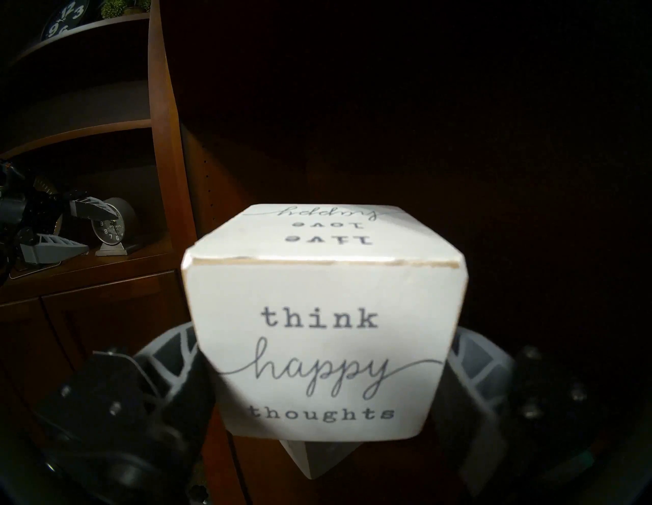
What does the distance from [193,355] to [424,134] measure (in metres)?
0.327

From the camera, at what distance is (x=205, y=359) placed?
7.5 cm

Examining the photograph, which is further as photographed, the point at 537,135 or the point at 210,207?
the point at 210,207

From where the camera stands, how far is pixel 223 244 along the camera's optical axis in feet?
0.233

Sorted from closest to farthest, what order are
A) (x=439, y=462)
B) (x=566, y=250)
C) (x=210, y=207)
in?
1. (x=439, y=462)
2. (x=566, y=250)
3. (x=210, y=207)

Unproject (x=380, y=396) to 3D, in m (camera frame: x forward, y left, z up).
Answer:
(0.079, -0.020, -0.050)

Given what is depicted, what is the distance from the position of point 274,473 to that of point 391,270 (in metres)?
0.156

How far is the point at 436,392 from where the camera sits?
79 millimetres

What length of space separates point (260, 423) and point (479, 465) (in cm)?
7.5

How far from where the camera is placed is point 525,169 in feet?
0.649

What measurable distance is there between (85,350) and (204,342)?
0.748 metres

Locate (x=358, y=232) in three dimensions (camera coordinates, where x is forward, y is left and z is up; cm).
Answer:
(8.1, -1.2, 0.5)

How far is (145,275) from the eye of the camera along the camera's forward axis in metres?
0.544

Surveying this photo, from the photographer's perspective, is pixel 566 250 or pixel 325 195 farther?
pixel 325 195

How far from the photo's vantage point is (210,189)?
53.8 centimetres

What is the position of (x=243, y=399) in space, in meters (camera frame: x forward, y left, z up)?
(0.082, 0.028, -0.053)

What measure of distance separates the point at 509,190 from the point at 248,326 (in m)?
0.259

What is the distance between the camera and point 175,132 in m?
0.460

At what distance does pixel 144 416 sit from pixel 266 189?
590 millimetres

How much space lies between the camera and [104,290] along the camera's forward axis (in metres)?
0.502

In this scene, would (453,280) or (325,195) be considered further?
(325,195)

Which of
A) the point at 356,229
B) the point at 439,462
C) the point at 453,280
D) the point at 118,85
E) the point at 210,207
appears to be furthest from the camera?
the point at 118,85

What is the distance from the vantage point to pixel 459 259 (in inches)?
2.51
